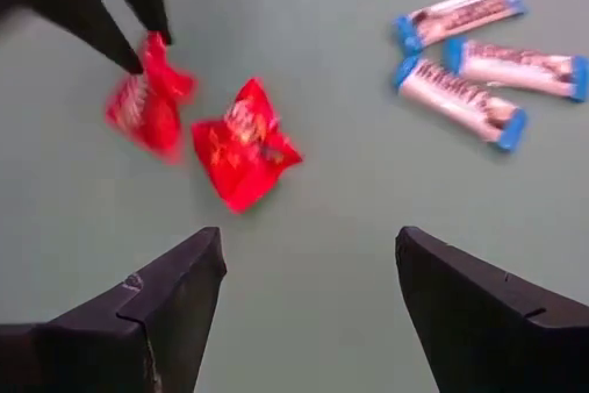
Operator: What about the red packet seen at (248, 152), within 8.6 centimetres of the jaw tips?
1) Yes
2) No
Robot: 2) No
